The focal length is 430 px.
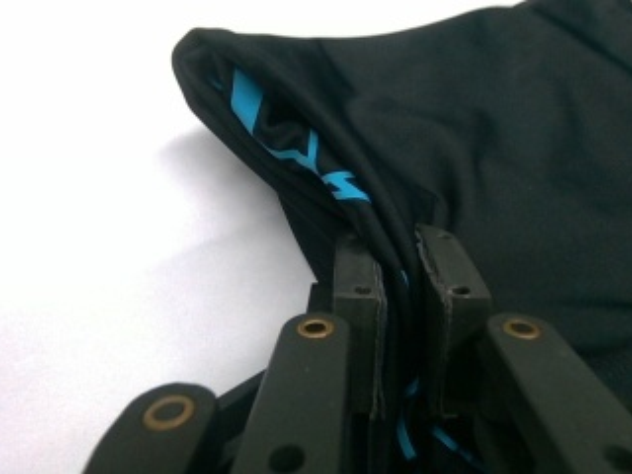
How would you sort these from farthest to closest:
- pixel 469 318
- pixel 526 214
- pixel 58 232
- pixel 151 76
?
pixel 151 76 → pixel 58 232 → pixel 526 214 → pixel 469 318

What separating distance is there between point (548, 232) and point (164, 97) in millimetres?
117

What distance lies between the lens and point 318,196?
8.8 cm

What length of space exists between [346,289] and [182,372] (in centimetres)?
5.7

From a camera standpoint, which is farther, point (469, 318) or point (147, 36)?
point (147, 36)

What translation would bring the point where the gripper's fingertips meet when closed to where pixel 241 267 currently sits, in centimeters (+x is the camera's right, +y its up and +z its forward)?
(-3.9, -0.1, 0.9)

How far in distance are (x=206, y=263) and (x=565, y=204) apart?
3.69 inches

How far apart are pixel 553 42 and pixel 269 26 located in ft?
0.321

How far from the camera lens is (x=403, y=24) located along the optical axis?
0.552ft

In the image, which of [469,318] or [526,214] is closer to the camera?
[469,318]

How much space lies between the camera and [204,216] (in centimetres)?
12.5

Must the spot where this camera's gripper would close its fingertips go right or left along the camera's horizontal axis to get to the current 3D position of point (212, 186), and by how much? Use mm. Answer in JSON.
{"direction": "left", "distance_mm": 49}

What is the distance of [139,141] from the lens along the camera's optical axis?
0.131 metres

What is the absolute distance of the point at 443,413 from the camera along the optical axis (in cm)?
7.4

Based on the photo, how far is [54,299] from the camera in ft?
0.363

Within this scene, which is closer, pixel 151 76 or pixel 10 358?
pixel 10 358

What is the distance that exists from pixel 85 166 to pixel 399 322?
98mm

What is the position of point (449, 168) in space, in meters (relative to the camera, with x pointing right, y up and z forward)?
(0.031, 0.016, 0.099)

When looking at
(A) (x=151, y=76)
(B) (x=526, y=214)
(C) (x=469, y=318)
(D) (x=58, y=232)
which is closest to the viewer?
(C) (x=469, y=318)

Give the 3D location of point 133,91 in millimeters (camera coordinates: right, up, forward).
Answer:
(-56, 45, 137)

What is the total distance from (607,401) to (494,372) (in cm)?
1.5

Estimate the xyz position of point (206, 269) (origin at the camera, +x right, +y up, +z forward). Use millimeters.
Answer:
(-30, -9, 120)

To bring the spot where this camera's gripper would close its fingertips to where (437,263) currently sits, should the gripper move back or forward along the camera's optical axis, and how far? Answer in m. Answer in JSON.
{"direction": "back", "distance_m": 0.035}

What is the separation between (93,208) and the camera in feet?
0.398

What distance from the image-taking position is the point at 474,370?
2.86 inches

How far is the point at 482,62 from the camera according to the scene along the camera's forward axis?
0.403 ft

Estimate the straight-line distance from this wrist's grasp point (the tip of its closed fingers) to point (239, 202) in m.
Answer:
0.044
